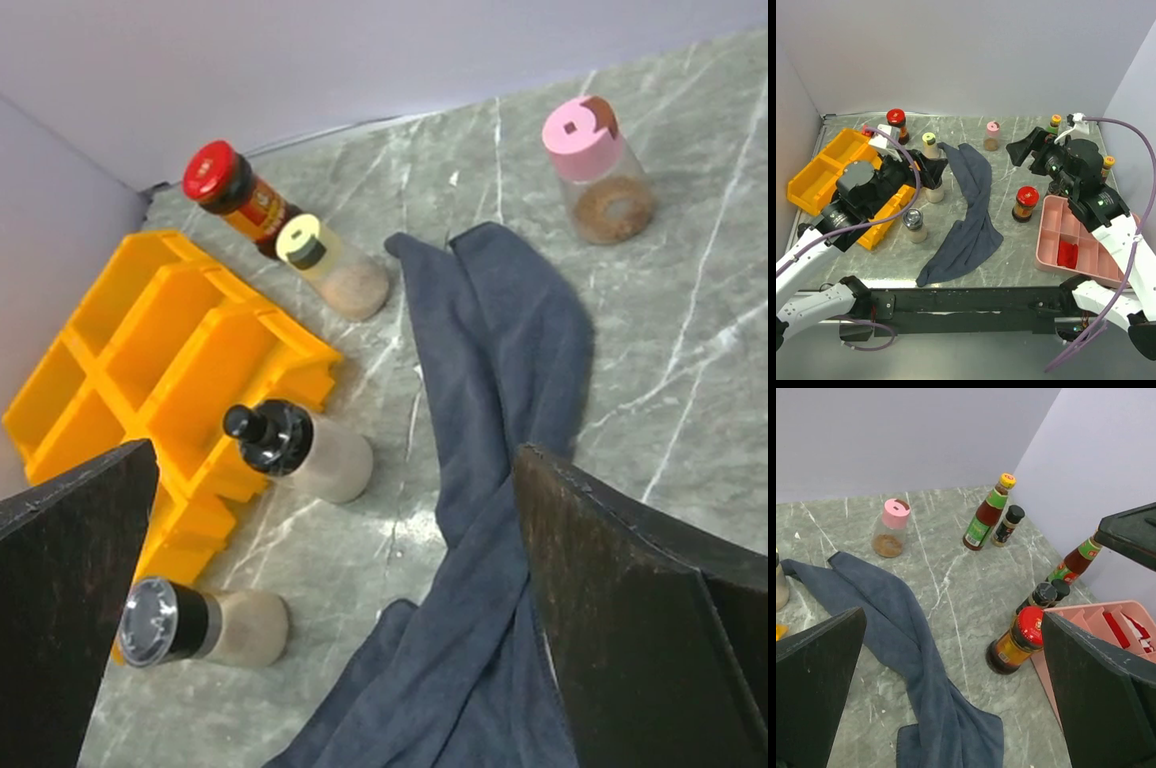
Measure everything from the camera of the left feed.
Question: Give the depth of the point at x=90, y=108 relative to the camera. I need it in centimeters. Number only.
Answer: 78

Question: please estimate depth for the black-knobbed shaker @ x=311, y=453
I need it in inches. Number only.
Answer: 19

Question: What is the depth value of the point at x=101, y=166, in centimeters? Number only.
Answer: 90

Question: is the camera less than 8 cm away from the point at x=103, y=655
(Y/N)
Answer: N

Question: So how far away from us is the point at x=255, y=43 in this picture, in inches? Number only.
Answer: 25

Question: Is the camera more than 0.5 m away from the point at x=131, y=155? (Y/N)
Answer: Y

